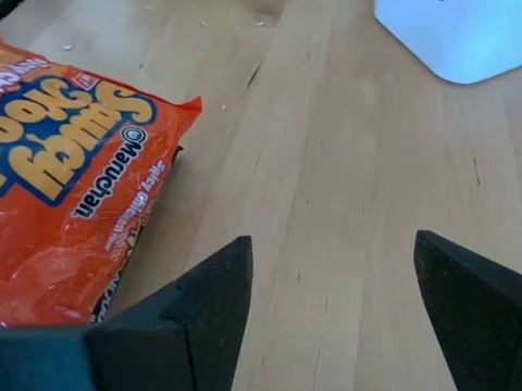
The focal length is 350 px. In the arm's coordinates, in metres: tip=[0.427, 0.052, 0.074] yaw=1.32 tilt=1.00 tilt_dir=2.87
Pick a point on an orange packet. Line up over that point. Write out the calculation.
Orange packet: pixel (47, 196)
Where the gripper would land: (311, 327)
Offset right in the image ≈ -0.108 m
Offset up in the image ≈ 0.030 m
Image right, in the arm's axes = (cos(yaw), sin(yaw)) = (cos(1.32), sin(1.32)) = (0.248, 0.969)
Image up, in the arm's axes = (-sin(yaw), cos(yaw)) = (-0.969, 0.248)
Move = offset right * image right + offset up * image up = -0.108 * (0.248, 0.969) + 0.030 * (-0.969, 0.248) = (-0.056, -0.097) m
New position = tip + move = (0.427, 0.052) + (-0.056, -0.097) = (0.371, -0.045) m
Distance to move = sqrt((-0.056)^2 + (-0.097)^2) = 0.112 m
Already lined up (within 0.02 m)? 0.112 >= 0.02, so no
